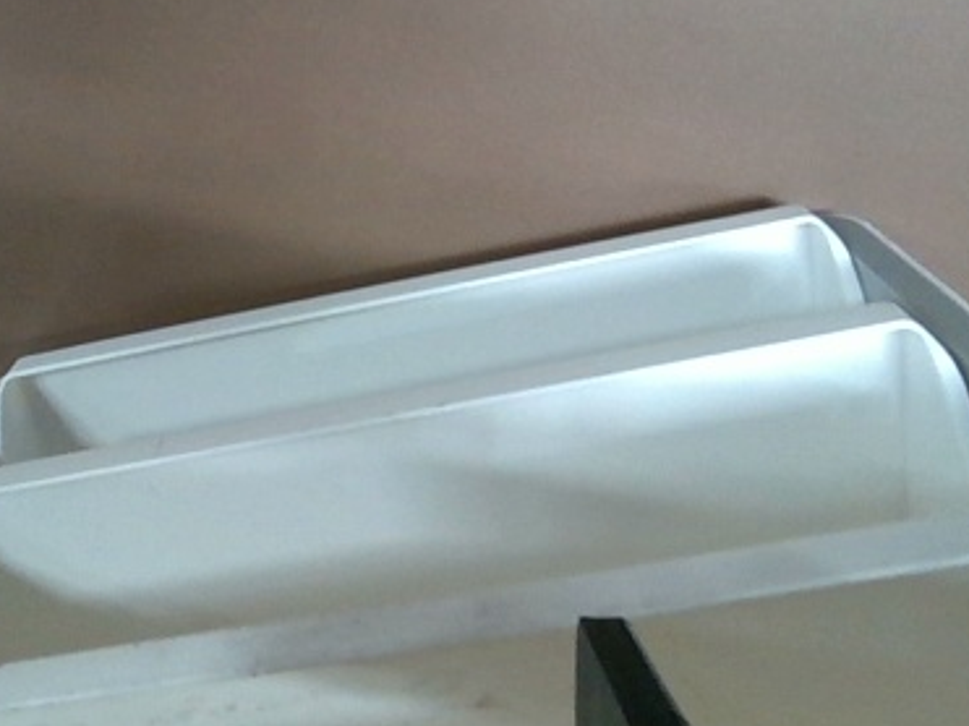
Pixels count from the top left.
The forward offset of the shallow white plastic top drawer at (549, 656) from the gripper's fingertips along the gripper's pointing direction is 0.5 in.
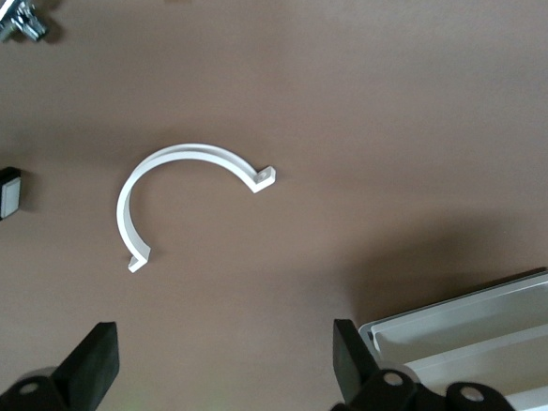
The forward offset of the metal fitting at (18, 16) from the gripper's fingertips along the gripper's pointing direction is 5.7 in.
